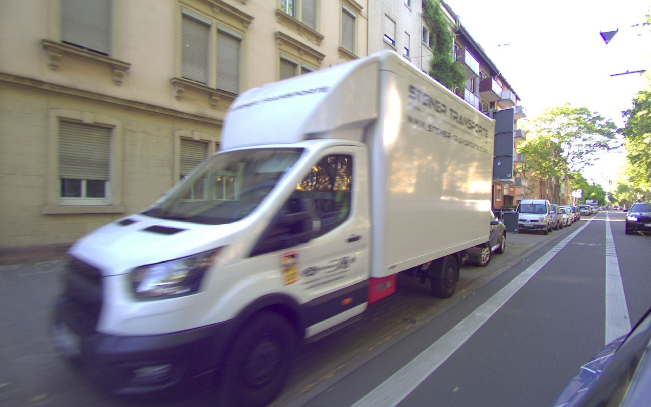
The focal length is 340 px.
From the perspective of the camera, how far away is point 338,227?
3.17 metres

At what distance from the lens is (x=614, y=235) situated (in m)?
15.8

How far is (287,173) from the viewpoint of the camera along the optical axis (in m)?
2.82

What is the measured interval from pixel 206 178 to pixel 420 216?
2.61 meters

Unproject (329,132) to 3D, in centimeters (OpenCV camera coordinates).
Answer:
(8, -64, 332)

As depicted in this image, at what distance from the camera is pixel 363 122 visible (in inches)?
143

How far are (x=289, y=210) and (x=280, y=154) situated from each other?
1.76ft

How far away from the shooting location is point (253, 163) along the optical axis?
3038 millimetres

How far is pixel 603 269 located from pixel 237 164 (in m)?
8.74

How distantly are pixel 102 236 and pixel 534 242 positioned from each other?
45.4 ft

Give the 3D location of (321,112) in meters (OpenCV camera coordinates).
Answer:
(0.00, -0.80, 3.23)

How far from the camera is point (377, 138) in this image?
366 cm

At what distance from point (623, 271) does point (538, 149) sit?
1973 inches

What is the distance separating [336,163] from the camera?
10.7 ft

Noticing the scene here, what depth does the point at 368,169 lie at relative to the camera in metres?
3.64

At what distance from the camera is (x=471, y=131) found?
564 centimetres

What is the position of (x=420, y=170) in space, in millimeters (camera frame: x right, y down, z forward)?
(1260, -350, 4242)

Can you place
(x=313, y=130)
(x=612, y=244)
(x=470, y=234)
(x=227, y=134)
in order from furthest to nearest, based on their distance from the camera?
(x=612, y=244)
(x=470, y=234)
(x=227, y=134)
(x=313, y=130)

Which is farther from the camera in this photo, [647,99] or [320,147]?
[647,99]

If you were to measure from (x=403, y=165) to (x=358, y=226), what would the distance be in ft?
3.25

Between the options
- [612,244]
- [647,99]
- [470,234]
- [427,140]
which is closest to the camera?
[427,140]

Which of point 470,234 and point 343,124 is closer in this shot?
point 343,124

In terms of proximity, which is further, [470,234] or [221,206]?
[470,234]
